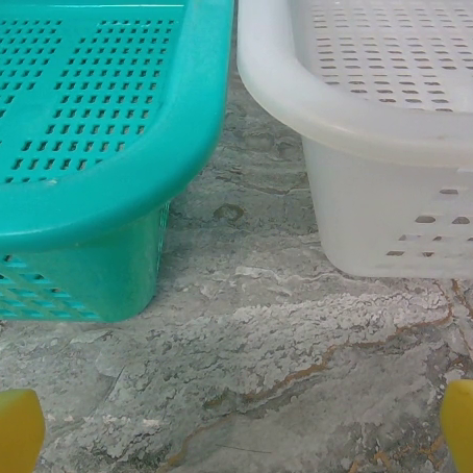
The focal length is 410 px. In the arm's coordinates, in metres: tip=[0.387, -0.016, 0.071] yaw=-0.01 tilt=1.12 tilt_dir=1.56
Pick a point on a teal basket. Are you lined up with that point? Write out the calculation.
Teal basket: at (58, 198)
Going straight down, the gripper lands at: (243, 458)
Gap right in the image ≈ -0.028 m
Gap up in the image ≈ 0.017 m
Image right, in the arm's axes = (cos(yaw), sin(yaw)) = (cos(-0.01), sin(-0.01)) = (1.000, -0.010)
Image up, in the arm's axes = (-sin(yaw), cos(yaw)) = (0.010, 1.000)
Move = gap right × image right + gap up × image up = -0.028 × (1.000, -0.010) + 0.017 × (0.010, 1.000) = (-0.028, 0.017) m
Goal = tip + move = (0.387, -0.016) + (-0.028, 0.017) = (0.359, 0.001) m
Distance to move = √((-0.028)² + 0.017²) = 0.033 m
Lined up (within 0.02 m)? 0.033 ≥ 0.02, so no
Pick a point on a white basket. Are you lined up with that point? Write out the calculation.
White basket: at (402, 115)
Going straight down, the gripper lands at: (243, 458)
Gap right in the image ≈ 0.033 m
Gap up in the image ≈ 0.037 m
Image right, in the arm's axes = (cos(yaw), sin(yaw)) = (cos(-0.01), sin(-0.01)) = (1.000, -0.010)
Image up, in the arm's axes = (-sin(yaw), cos(yaw)) = (0.010, 1.000)
Move = gap right × image right + gap up × image up = 0.033 × (1.000, -0.010) + 0.037 × (0.010, 1.000) = (0.033, 0.037) m
Goal = tip + move = (0.387, -0.016) + (0.033, 0.037) = (0.420, 0.021) m
Distance to move = √(0.033² + 0.037²) = 0.050 m
Lined up (within 0.02 m)? 0.050 ≥ 0.02, so no
